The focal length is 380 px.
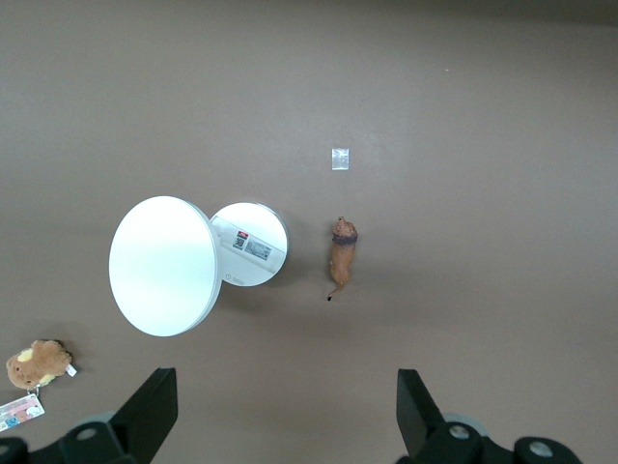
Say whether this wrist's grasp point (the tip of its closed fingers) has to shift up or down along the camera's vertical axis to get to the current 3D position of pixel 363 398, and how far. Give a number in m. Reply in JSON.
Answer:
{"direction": "down", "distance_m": 0.189}

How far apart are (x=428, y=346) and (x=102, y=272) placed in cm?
50.4

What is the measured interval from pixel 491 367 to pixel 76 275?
0.645 metres

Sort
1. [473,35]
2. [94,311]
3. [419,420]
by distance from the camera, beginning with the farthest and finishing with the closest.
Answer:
[94,311] → [473,35] → [419,420]

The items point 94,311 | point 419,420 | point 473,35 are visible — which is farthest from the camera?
point 94,311

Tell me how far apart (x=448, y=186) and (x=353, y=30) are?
256mm

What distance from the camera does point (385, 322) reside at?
1.849ft

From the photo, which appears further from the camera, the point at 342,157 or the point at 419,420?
the point at 342,157

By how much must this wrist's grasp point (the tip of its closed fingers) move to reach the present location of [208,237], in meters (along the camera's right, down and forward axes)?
(-0.074, -0.061, 0.139)

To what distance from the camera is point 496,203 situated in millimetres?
542

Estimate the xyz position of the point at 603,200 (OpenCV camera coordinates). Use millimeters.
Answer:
(425, -52, 541)

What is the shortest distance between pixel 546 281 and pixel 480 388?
0.190 m

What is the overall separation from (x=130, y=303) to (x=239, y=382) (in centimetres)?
30.5

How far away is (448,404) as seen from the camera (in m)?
0.577

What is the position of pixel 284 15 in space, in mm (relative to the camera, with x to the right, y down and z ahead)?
(-38, -305, 514)

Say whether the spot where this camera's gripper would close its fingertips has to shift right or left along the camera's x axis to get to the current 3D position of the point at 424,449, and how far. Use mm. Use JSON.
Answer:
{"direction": "right", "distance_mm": 40}

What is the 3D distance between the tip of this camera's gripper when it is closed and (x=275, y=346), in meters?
0.421

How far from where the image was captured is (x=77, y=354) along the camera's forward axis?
57.3cm

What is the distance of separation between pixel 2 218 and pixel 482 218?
27.85 inches

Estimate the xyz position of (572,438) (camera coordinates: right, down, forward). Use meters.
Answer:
(0.408, 0.317, 0.582)

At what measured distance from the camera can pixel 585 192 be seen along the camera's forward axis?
1.772 ft

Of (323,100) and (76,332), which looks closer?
(323,100)

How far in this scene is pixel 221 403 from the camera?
0.581 meters

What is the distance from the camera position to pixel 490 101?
526mm

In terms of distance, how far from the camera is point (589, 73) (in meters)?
0.521

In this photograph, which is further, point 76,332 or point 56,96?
point 76,332

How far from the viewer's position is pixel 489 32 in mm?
515
